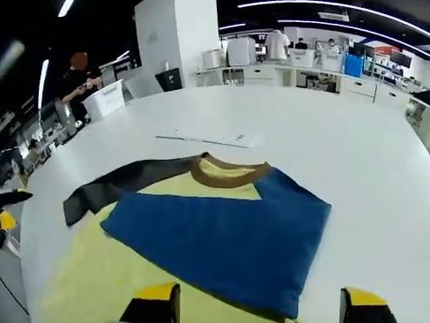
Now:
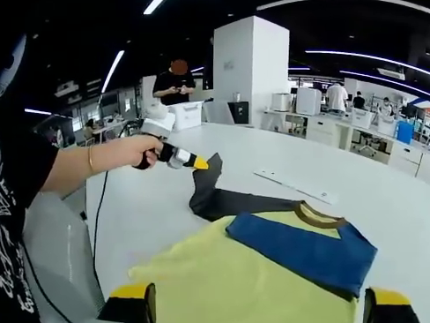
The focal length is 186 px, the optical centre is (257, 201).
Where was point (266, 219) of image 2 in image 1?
[151, 194]
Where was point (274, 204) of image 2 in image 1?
[167, 169]
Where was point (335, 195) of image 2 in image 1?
[258, 136]
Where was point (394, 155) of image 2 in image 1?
[344, 90]
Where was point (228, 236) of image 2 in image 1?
[106, 233]
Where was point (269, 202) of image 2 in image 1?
[161, 168]
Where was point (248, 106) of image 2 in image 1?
[179, 72]
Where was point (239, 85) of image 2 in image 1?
[166, 53]
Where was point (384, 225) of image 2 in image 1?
[339, 163]
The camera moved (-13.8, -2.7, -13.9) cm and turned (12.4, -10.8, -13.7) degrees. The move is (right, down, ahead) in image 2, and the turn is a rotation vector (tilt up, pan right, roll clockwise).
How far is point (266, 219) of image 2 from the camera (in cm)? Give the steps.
In image 1: (151, 194)
Lens distortion: too large to triangulate
Depth by eye ≈ 42.9 cm
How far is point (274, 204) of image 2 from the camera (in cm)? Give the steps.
In image 1: (167, 169)
Lens distortion: too large to triangulate
Depth by eye ≈ 48.4 cm
